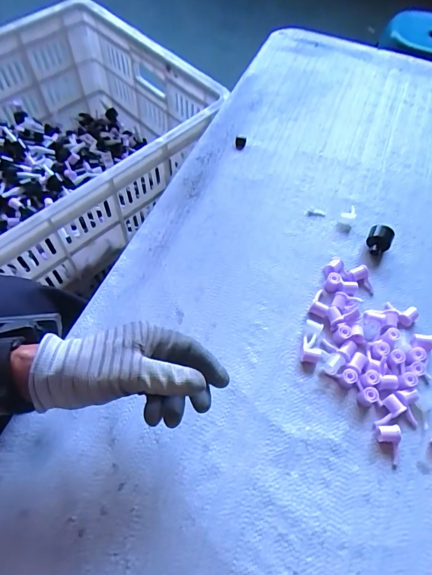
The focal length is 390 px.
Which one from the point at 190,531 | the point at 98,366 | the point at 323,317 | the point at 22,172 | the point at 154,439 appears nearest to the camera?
the point at 98,366

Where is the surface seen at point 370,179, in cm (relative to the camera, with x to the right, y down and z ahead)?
(22.6, -15.8, 57.4)

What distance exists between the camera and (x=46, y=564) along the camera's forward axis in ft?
1.139

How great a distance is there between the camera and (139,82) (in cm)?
82.4

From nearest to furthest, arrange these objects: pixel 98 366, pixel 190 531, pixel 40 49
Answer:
pixel 98 366 < pixel 190 531 < pixel 40 49

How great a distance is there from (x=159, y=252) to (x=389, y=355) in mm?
304

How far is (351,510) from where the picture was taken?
0.374 m

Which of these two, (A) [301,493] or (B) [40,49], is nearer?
(A) [301,493]

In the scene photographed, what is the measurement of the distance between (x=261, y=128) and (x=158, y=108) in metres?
0.320

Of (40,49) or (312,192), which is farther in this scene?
(40,49)

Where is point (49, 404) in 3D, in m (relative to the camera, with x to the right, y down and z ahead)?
(-0.136, 0.095, 0.320)

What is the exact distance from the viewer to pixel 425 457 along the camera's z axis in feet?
1.308

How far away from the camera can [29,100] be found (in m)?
0.874

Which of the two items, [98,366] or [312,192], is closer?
[98,366]

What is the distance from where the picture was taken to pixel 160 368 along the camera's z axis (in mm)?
319

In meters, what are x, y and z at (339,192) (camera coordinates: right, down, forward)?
(0.178, -0.136, 0.563)

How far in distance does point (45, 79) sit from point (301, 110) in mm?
628

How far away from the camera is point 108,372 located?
0.302m

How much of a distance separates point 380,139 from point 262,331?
0.383 meters

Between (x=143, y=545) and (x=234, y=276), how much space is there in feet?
0.977

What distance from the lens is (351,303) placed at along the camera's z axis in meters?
0.467

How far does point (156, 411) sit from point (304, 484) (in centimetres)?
16.8

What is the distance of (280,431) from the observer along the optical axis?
0.408m
